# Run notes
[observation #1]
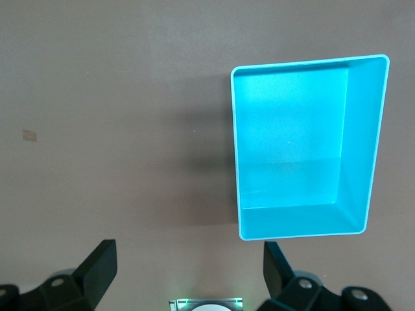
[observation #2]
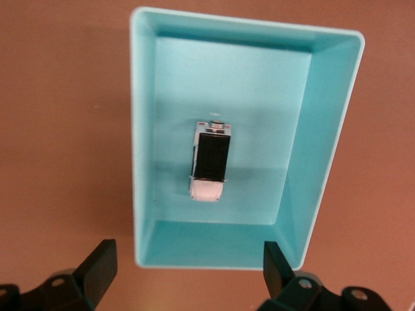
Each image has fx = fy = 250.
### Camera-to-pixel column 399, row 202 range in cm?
45.7

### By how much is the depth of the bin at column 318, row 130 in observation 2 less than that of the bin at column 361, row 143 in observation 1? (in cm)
12.3

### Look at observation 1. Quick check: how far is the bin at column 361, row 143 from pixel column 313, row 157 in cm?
9.9

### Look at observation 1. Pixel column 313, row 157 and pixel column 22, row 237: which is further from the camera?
pixel column 22, row 237

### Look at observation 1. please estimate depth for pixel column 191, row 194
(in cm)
56.7

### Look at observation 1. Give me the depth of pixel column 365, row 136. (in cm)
44.1

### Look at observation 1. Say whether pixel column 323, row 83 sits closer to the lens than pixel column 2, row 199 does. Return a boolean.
True

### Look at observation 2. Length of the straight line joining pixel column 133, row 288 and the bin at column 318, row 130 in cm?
44.3

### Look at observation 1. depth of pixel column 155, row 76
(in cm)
48.8

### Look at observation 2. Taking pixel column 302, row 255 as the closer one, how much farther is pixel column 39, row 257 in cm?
9.3

